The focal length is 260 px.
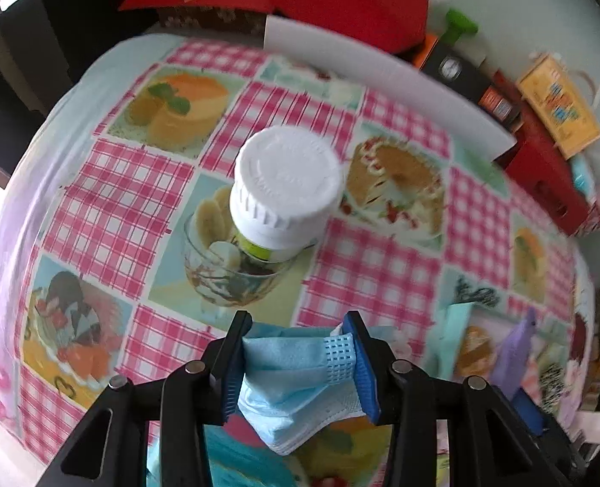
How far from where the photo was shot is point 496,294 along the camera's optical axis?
0.767 feet

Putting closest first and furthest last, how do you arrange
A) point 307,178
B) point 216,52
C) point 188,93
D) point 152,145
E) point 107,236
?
point 307,178
point 107,236
point 152,145
point 188,93
point 216,52

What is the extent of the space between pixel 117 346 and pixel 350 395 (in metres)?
0.17

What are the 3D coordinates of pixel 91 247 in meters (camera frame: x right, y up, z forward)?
(-0.175, -0.002, 0.169)

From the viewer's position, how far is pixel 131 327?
0.17 meters

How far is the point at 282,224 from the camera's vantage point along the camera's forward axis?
0.12m

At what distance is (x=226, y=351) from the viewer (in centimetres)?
8.2

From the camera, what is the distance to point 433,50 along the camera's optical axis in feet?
0.74

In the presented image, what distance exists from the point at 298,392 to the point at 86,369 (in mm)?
187

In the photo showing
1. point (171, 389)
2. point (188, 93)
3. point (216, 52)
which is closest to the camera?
point (171, 389)

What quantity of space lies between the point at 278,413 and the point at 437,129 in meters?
0.34

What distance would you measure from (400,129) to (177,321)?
0.953 ft

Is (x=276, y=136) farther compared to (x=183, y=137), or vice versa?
(x=183, y=137)

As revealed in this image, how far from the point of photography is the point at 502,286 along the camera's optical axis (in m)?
0.24

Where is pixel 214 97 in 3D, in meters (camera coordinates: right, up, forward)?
(-0.086, 0.150, 0.227)

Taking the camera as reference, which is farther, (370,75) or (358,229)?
(370,75)

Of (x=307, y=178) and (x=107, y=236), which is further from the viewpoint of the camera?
(x=107, y=236)

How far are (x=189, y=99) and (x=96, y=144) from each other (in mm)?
107

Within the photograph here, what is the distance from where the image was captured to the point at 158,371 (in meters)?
0.16

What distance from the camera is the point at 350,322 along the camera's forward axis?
105mm

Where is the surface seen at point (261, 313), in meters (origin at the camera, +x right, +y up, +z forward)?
(-0.029, -0.052, 0.189)

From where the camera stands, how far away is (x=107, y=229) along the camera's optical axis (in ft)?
0.58

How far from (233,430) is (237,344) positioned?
8.1 cm
